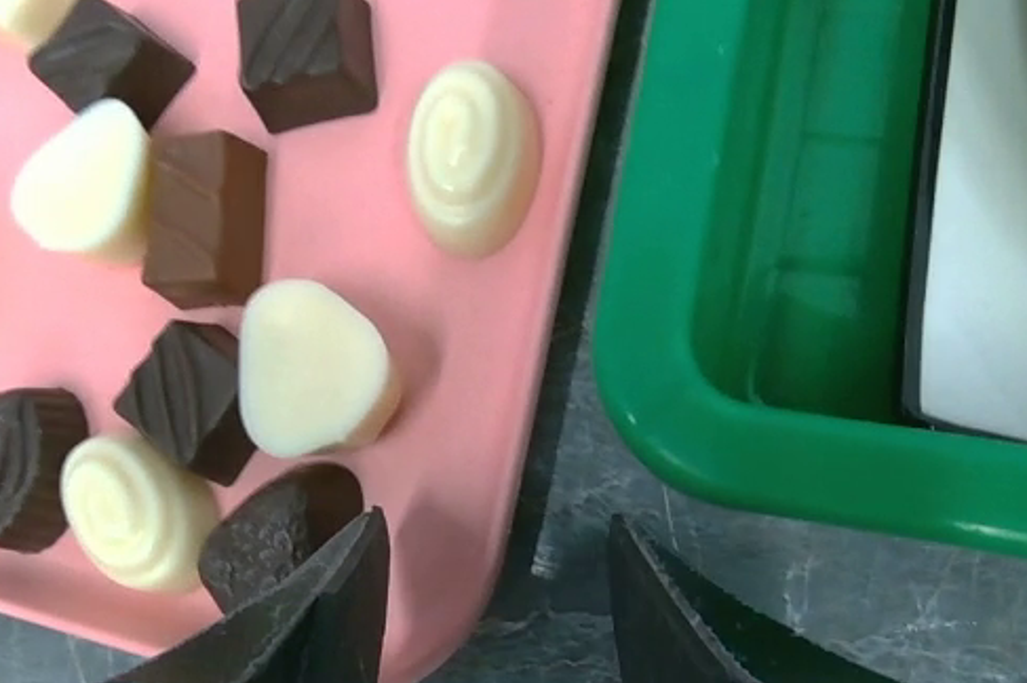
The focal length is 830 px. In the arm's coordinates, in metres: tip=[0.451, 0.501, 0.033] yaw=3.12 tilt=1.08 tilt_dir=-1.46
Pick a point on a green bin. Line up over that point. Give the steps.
Green bin: pixel (766, 190)
Where the gripper would land: (498, 536)
Offset right in the image ≈ 0.051 m
Offset up in the image ≈ 0.063 m
Image right, in the arm's axes = (cos(yaw), sin(yaw)) = (cos(3.12), sin(3.12)) = (-1.000, 0.022)
Image up, in the arm's axes = (-sin(yaw), cos(yaw)) = (-0.022, -1.000)
Move = offset right * image right + offset up * image up = 0.051 * (-1.000, 0.022) + 0.063 * (-0.022, -1.000) = (-0.052, -0.062) m
Goal = tip + move = (0.451, 0.501) + (-0.052, -0.062) = (0.399, 0.439) m
Distance to move = sqrt((-0.052)^2 + (-0.062)^2) = 0.081 m
Already lined up (within 0.02 m)? 0.081 >= 0.02, so no
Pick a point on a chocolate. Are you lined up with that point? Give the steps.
Chocolate: pixel (319, 365)
Where the gripper would land: (498, 536)
Offset right in the image ≈ -0.031 m
Offset up in the image ≈ 0.030 m
Image right, in the arm's axes = (cos(yaw), sin(yaw)) = (cos(3.12), sin(3.12)) = (-1.000, 0.022)
Image up, in the arm's axes = (-sin(yaw), cos(yaw)) = (-0.022, -1.000)
Move = offset right * image right + offset up * image up = -0.031 * (-1.000, 0.022) + 0.030 * (-0.022, -1.000) = (0.030, -0.031) m
Goal = tip + move = (0.451, 0.501) + (0.030, -0.031) = (0.481, 0.470) m
Distance to move = sqrt(0.030^2 + (-0.031)^2) = 0.043 m
Lined up (within 0.02 m)? 0.043 >= 0.02, so no
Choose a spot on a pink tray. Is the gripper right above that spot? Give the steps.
Pink tray: pixel (534, 22)
Where the gripper would land: (498, 536)
Offset right in the image ≈ 0.008 m
Offset up in the image ≈ 0.106 m
Image right, in the arm's axes = (cos(yaw), sin(yaw)) = (cos(3.12), sin(3.12)) = (-1.000, 0.022)
Image up, in the arm's axes = (-sin(yaw), cos(yaw)) = (-0.022, -1.000)
Move = offset right * image right + offset up * image up = 0.008 * (-1.000, 0.022) + 0.106 * (-0.022, -1.000) = (-0.010, -0.106) m
Goal = tip + move = (0.451, 0.501) + (-0.010, -0.106) = (0.441, 0.395) m
Distance to move = sqrt((-0.010)^2 + (-0.106)^2) = 0.106 m
Lined up (within 0.02 m)? 0.106 >= 0.02, so no
